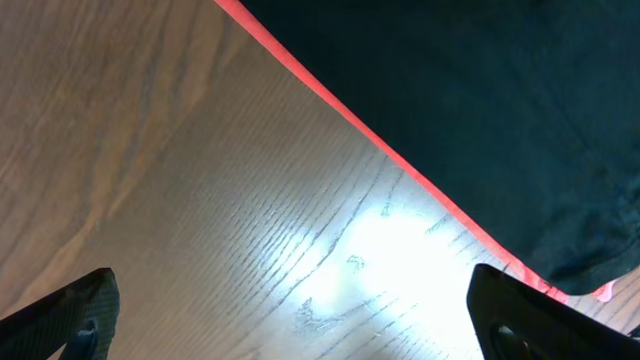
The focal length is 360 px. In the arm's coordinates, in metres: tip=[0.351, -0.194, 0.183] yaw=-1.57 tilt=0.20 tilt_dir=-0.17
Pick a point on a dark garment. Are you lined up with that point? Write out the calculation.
Dark garment: pixel (482, 62)
Where the gripper would land: (282, 154)
Gap right in the image ≈ 0.147 m
Gap up in the image ≈ 0.072 m
Image right, in the arm's axes = (cos(yaw), sin(yaw)) = (cos(-1.57), sin(-1.57)) = (0.001, -1.000)
Image up, in the arm's axes = (-sin(yaw), cos(yaw)) = (1.000, 0.001)
Move = gap right × image right + gap up × image up = 0.147 × (0.001, -1.000) + 0.072 × (1.000, 0.001) = (0.072, -0.147) m
New position = tip + move = (0.351, -0.194) + (0.072, -0.147) = (0.423, -0.341) m
Distance to move = √(0.072² + (-0.147)²) = 0.164 m
Lined up (within 0.02 m)? 0.164 ≥ 0.02, so no
